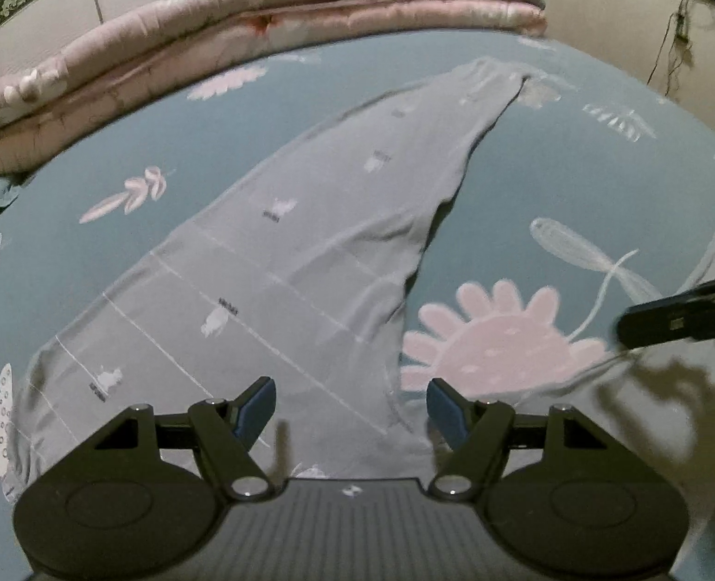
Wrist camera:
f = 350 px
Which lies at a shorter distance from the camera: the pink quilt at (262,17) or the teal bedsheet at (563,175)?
the teal bedsheet

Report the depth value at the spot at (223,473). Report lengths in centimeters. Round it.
about 6 centimeters

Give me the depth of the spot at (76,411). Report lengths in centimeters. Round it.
about 17 centimeters

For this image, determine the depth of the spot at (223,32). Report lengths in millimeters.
about 489 millimeters

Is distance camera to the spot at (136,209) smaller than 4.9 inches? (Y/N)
N

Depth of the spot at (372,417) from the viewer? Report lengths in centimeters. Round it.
about 17 centimeters

